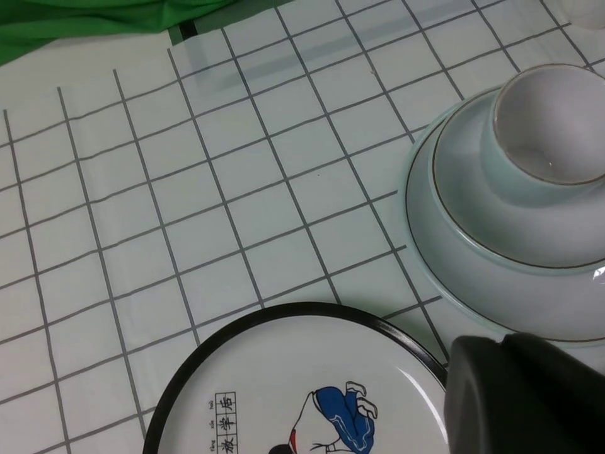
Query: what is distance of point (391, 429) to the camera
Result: 0.33 m
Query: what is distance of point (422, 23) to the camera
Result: 0.46 m
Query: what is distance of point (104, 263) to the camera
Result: 0.39 m
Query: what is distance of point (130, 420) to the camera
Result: 0.35 m
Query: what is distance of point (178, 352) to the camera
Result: 0.37 m
